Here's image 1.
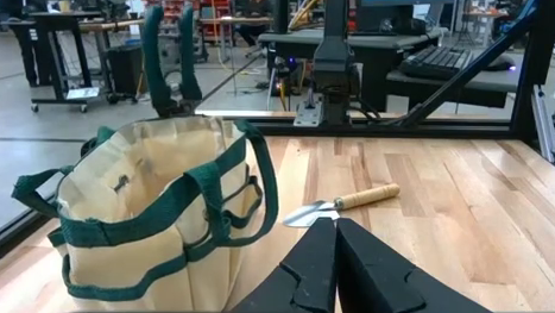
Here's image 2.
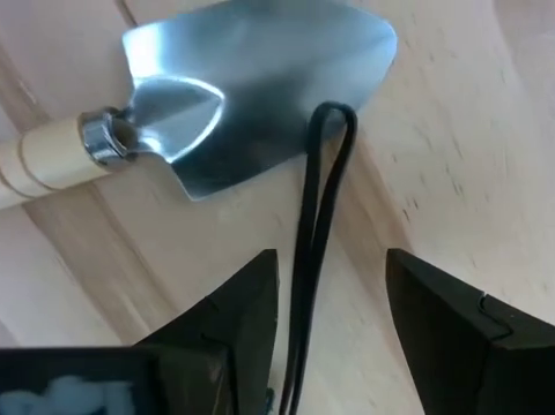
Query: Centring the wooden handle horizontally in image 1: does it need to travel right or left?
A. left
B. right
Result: A
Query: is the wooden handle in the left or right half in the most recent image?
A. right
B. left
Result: B
